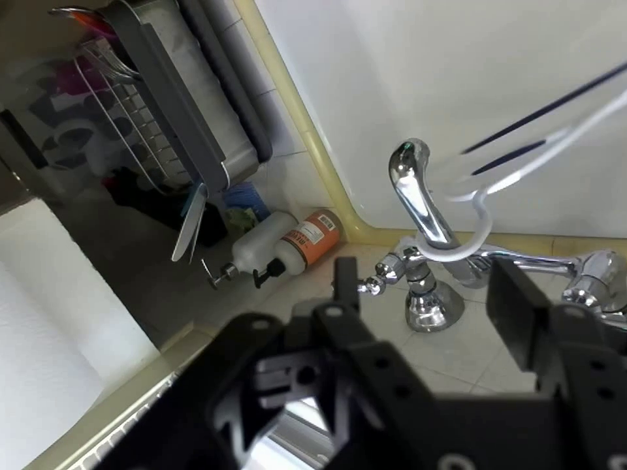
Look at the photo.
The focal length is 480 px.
the tap @ (424, 202) depth (metres): 0.37
depth of pixel (213, 147) (metres): 0.76
pixel (117, 407) distance from viewpoint (metres): 0.75
pixel (517, 220)-to-pixel (182, 243) depth gap (metres): 0.17
closer to viewer pixel (52, 188) vs pixel (601, 196): pixel (601, 196)
